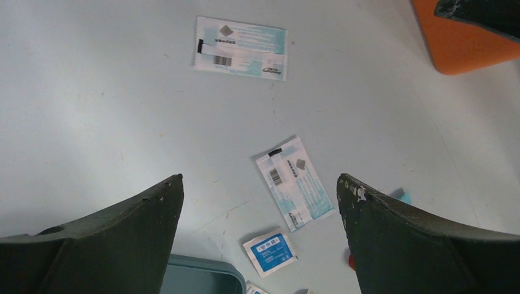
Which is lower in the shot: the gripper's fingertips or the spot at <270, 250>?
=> the spot at <270, 250>
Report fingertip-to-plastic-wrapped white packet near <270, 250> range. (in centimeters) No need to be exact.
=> 18
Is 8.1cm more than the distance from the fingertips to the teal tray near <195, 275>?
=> no
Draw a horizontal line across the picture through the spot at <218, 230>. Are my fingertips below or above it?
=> above
